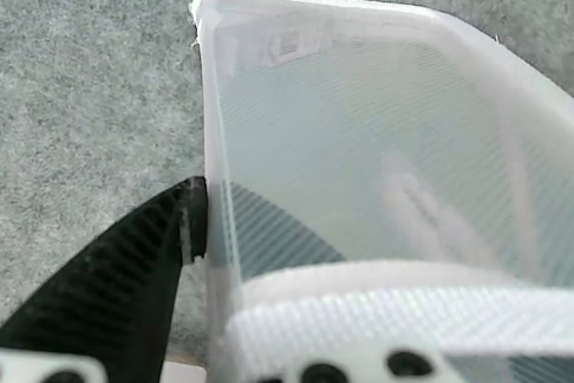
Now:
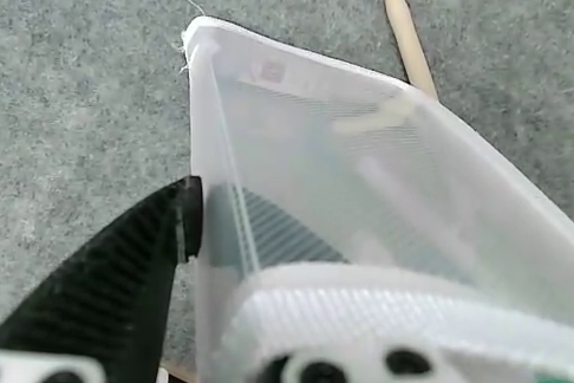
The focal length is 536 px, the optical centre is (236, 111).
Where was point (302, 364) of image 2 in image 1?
on the gripper
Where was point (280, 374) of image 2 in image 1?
on the gripper
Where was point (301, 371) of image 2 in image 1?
on the gripper
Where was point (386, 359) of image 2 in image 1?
on the gripper
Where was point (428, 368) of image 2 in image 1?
on the gripper
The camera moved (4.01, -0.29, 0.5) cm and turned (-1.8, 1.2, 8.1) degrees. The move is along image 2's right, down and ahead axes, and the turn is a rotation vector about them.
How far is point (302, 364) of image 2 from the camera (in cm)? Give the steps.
Same point in image 1: it moves with the camera, so can't triangulate
Depth by eye ≈ 7.3 cm
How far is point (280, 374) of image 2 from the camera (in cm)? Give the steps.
Same point in image 1: it moves with the camera, so can't triangulate
Depth by eye ≈ 7.6 cm
